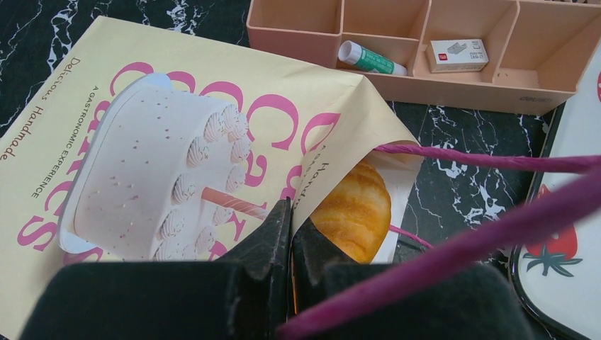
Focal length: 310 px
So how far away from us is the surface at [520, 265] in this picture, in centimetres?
Roughly 26.7 centimetres.
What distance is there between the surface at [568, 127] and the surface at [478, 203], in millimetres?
Roughly 141 millimetres.
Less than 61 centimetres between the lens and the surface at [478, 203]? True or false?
True.
